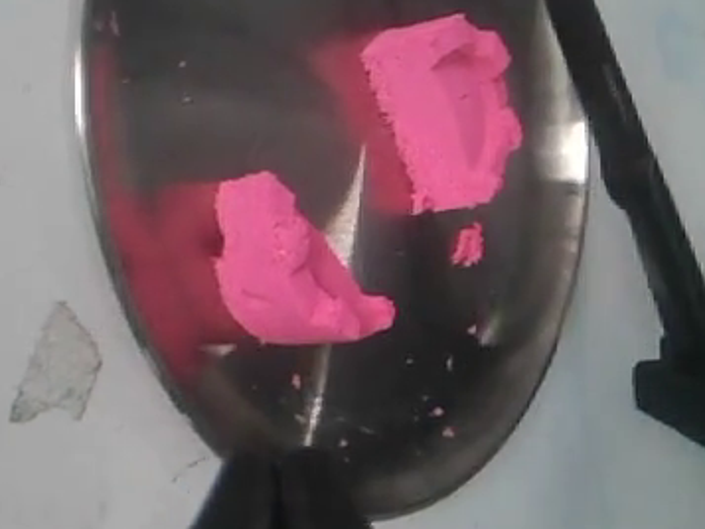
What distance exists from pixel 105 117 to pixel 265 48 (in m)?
0.070

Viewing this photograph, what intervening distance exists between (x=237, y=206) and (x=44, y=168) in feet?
0.189

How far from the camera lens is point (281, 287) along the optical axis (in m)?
0.272

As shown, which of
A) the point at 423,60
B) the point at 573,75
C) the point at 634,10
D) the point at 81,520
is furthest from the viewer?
the point at 634,10

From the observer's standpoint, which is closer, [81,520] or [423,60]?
[81,520]

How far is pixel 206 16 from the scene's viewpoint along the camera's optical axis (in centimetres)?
28.5

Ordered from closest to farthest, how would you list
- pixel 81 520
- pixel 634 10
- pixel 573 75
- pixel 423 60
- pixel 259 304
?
pixel 81 520
pixel 259 304
pixel 423 60
pixel 573 75
pixel 634 10

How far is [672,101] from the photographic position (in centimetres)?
54.3

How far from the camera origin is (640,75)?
0.514m

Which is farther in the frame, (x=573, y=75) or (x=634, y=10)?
(x=634, y=10)

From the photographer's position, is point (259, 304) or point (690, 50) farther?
point (690, 50)

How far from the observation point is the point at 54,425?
244 mm

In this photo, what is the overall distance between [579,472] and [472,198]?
0.159 meters

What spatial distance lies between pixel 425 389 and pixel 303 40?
0.441 feet

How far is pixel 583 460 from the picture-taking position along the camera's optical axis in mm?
457

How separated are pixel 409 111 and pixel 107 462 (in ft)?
0.533

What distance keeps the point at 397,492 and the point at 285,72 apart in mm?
144

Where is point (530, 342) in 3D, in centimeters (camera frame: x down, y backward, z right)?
(3.2, -40.2, 7.1)

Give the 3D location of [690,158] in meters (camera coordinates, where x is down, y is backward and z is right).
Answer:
(-0.058, -0.557, 0.185)

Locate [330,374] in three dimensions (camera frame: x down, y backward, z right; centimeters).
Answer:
(3.6, -32.1, -0.7)

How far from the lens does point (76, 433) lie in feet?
0.816

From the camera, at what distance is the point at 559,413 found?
0.442m

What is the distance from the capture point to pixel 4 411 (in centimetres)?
23.3
